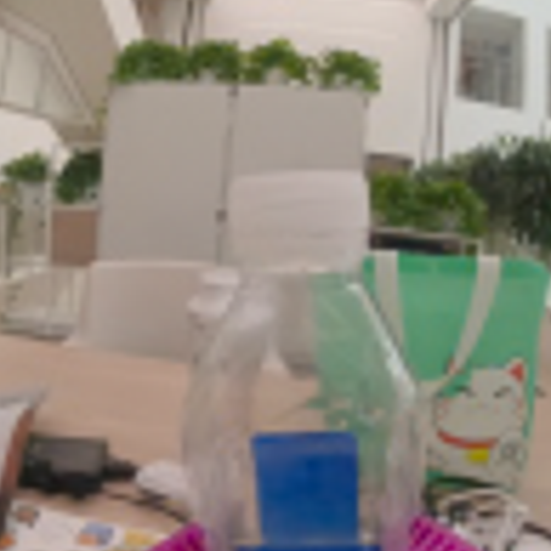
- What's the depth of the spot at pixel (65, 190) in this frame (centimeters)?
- About 320.0 centimeters.
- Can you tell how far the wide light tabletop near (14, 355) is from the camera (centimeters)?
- About 81.9 centimeters.
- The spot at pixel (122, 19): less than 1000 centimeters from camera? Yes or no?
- Yes.
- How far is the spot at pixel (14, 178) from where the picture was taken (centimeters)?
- About 318.1 centimeters.
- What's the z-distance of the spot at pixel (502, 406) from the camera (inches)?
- About 18.1 inches.
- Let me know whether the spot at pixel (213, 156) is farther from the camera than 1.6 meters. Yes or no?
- Yes.
